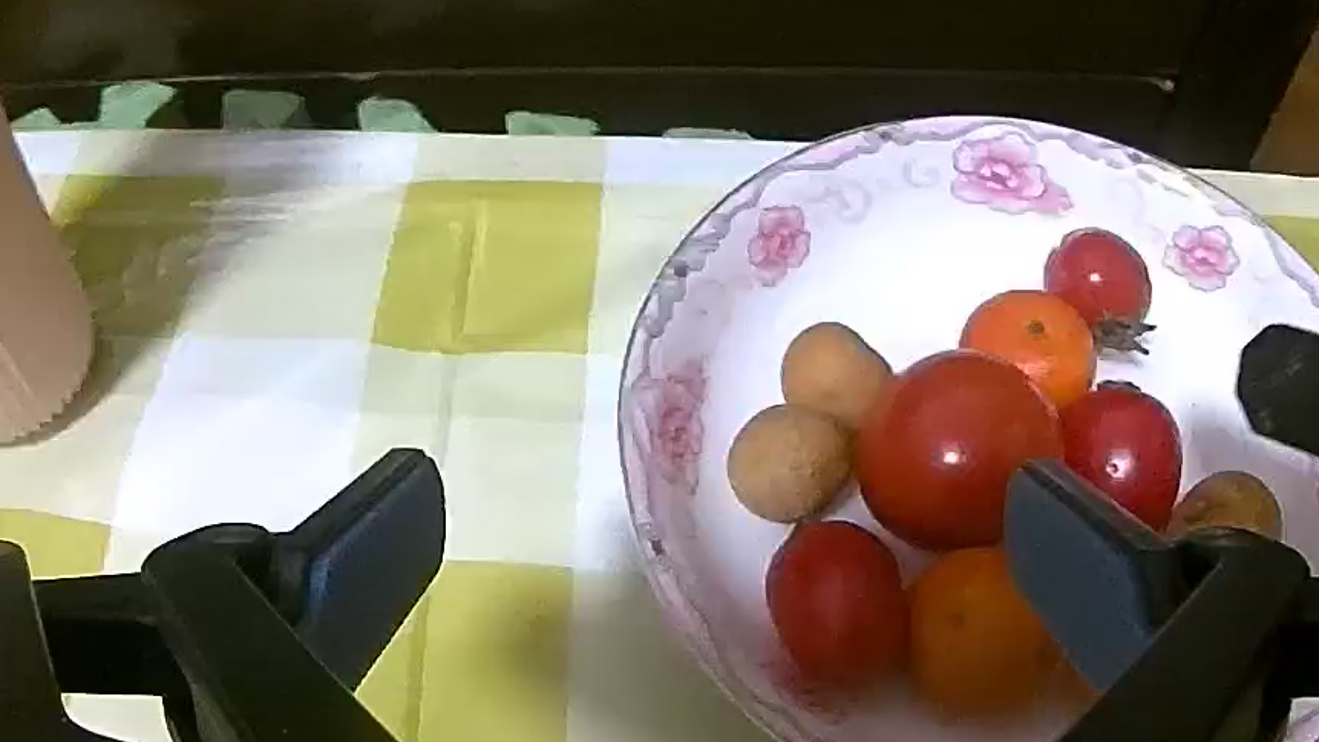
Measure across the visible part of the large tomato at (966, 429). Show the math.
Physical size ≈ 4.1 cm
Opposite edges: (893, 533), (1011, 366)
Size in pixels = √((1011 − 893)² + (533 − 366)²) = 204 px
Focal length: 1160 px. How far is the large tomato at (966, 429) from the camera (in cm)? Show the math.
Distance from the camera = focal length × physical size / size in pixels = 1160 × 4.1 / 204 = 23.3 cm
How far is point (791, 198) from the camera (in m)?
0.279
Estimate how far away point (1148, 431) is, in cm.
23.4
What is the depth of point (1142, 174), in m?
0.289
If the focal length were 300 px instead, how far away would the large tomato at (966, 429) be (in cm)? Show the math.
Distance from the camera = focal length × physical size / size in pixels = 300 × 4.1 / 204 = 6.0 cm
